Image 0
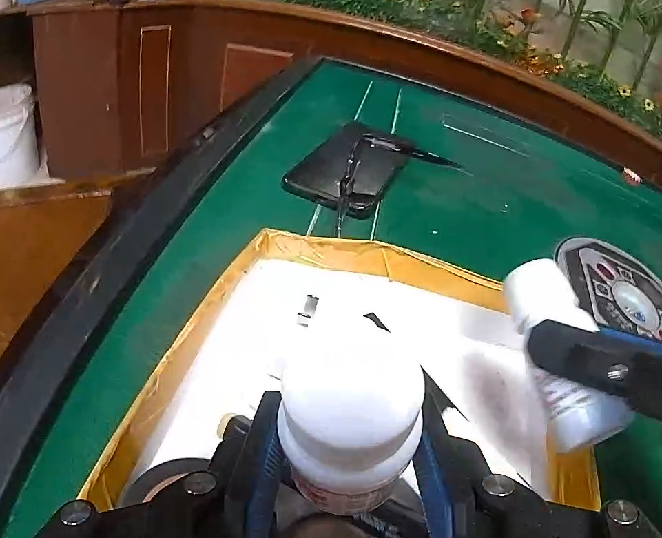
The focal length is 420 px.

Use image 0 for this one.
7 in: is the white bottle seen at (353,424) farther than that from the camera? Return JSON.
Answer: {"answer": false}
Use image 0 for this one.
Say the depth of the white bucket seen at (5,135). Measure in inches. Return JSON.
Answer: {"answer_in": 48.9}
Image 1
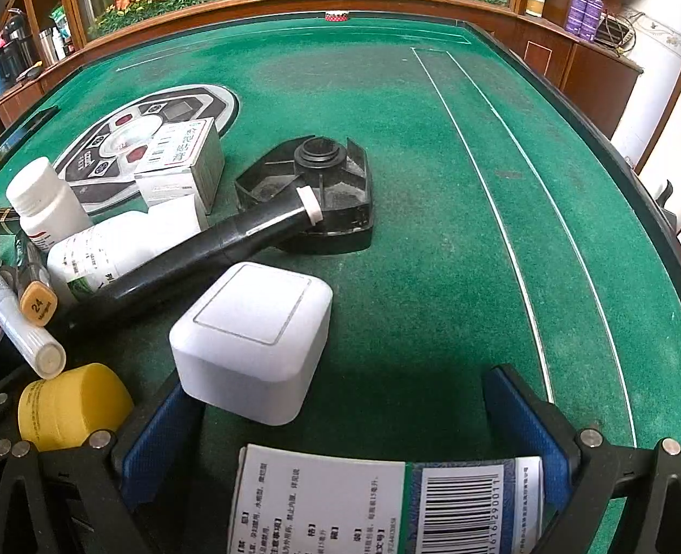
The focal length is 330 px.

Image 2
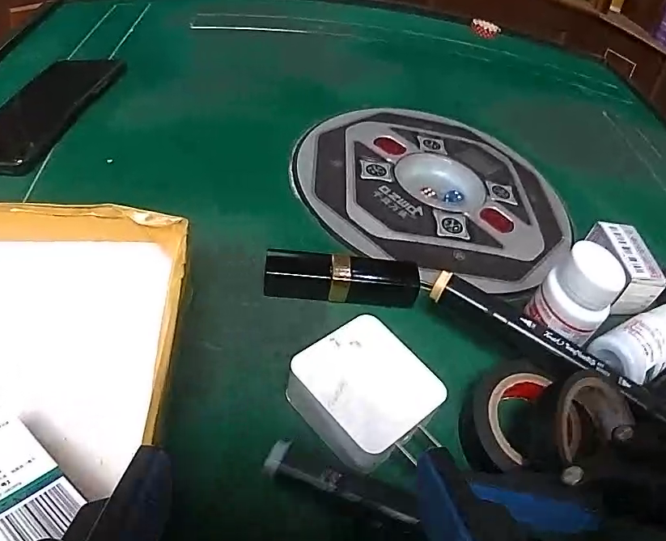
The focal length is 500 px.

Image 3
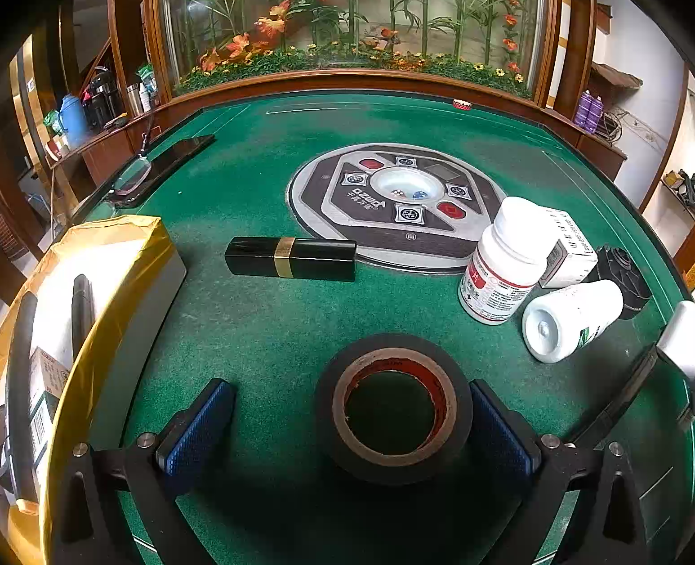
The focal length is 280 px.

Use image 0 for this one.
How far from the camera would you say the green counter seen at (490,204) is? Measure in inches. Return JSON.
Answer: {"answer_in": 15.0}
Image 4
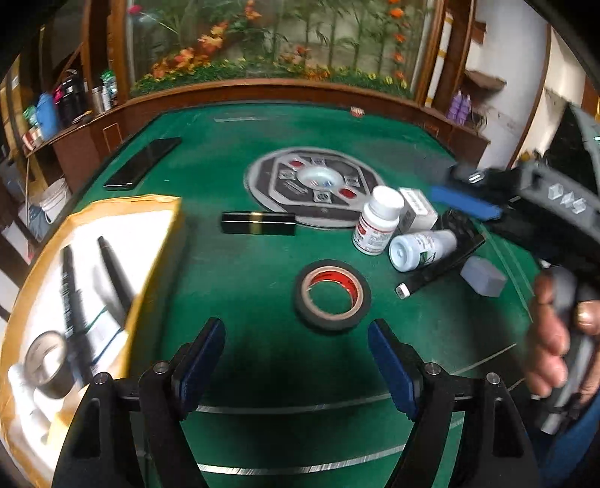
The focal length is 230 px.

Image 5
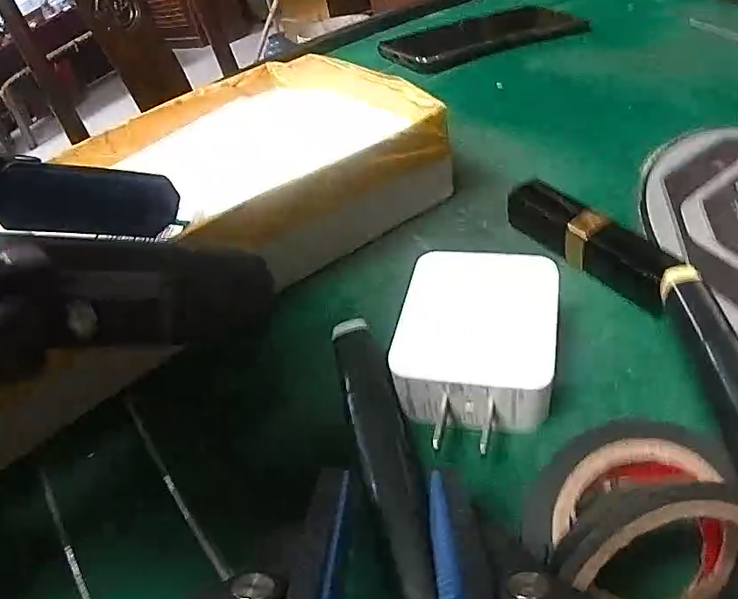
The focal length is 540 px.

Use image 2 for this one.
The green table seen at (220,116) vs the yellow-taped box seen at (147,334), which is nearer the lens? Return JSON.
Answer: {"answer": "yellow-taped box"}
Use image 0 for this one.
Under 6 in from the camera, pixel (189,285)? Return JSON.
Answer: {"answer": false}
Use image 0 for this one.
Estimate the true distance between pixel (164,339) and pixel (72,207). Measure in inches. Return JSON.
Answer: {"answer_in": 23.5}
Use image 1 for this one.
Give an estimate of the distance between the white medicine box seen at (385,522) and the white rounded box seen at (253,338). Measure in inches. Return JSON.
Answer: {"answer_in": 2.3}
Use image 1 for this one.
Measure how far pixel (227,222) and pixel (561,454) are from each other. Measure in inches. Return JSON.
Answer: {"answer_in": 5.2}
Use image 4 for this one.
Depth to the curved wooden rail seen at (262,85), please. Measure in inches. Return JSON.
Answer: {"answer_in": 36.4}
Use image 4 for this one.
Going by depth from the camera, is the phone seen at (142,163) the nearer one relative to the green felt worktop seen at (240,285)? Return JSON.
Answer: {"answer": false}
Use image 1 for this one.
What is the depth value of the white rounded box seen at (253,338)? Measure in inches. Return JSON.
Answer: {"answer_in": 3.4}
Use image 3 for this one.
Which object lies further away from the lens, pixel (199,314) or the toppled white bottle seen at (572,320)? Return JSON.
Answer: {"answer": "pixel (199,314)"}
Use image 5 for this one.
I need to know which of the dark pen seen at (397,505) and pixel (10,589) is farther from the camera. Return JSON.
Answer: {"answer": "pixel (10,589)"}
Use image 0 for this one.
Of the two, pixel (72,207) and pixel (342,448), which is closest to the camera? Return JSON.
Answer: {"answer": "pixel (342,448)"}
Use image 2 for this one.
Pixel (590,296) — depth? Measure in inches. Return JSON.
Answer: {"answer_in": 7.5}
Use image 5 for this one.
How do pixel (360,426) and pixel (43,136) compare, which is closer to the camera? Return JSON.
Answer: {"answer": "pixel (360,426)"}
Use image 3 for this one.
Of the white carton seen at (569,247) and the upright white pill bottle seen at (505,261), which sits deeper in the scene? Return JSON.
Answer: {"answer": "white carton"}
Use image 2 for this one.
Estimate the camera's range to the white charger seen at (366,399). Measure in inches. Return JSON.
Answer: {"answer_in": 6.7}
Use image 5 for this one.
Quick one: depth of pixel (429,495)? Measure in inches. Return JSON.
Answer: {"answer_in": 4.2}
